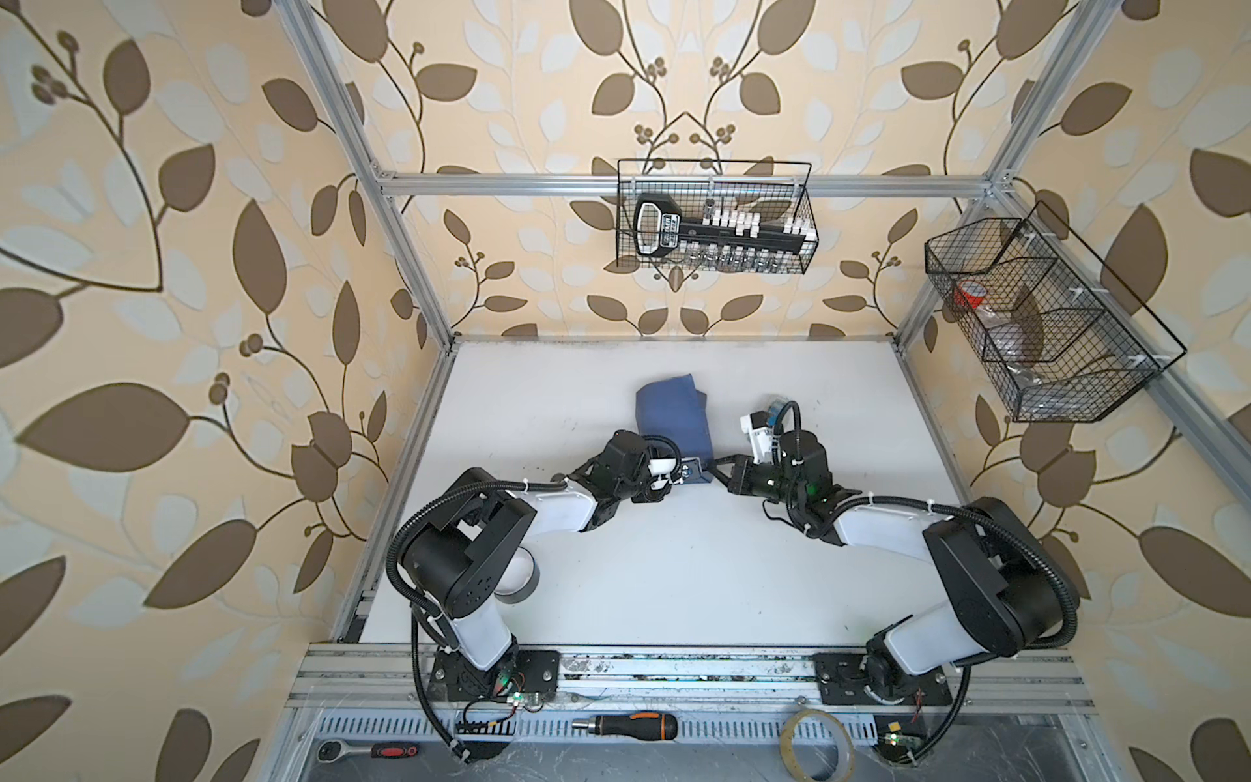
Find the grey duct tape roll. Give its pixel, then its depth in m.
(522, 580), 0.810 m
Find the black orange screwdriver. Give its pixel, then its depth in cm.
(648, 726), 69.0 cm
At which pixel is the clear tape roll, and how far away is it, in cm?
(789, 727), 71.2 cm
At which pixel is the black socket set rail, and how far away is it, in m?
(660, 225), 0.850 m
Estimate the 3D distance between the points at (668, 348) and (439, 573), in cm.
84.4
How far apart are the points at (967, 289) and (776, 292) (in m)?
0.388
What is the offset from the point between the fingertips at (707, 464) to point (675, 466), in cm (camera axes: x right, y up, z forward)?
-6.5, 1.1, -9.5
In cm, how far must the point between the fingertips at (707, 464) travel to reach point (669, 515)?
13.1
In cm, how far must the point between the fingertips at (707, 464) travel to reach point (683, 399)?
17.8
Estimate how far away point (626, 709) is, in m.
0.734
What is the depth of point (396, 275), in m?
1.068
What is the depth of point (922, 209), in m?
0.987
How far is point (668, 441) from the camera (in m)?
0.810
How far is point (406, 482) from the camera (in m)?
1.003
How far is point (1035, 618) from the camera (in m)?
0.439
